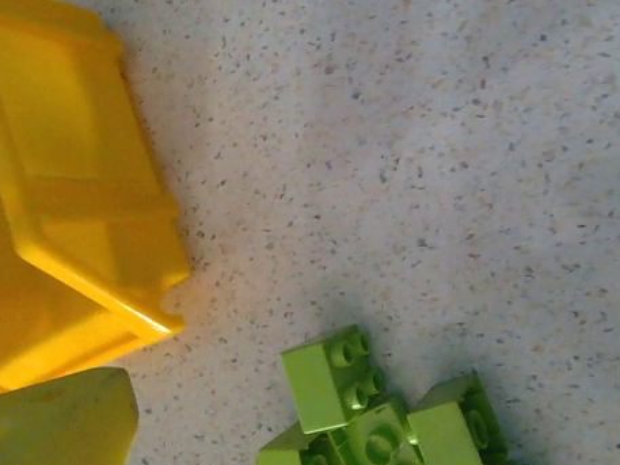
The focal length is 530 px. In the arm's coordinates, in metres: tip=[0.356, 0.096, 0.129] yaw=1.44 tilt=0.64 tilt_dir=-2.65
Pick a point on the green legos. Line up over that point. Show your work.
Green legos: at (384, 437)
Spot straight below the gripper: (500, 301)
Gap right in the picture ≈ -0.043 m
Gap up in the picture ≈ -0.053 m
Picture right, in the arm's axes = (cos(yaw), sin(yaw)) = (cos(1.44), sin(1.44)) = (0.130, 0.991)
Picture up, in the arm's axes = (-sin(yaw), cos(yaw)) = (-0.991, 0.130)
Move = gap right × picture right + gap up × picture up = -0.043 × (0.130, 0.991) + (-0.053) × (-0.991, 0.130) = (0.047, -0.050) m
Target = tip + move = (0.356, 0.096) + (0.047, -0.050) = (0.403, 0.046) m
Distance to move = √(0.047² + (-0.050)²) = 0.069 m
Lined up already (within 0.02 m)? 0.069 ≥ 0.02, so no
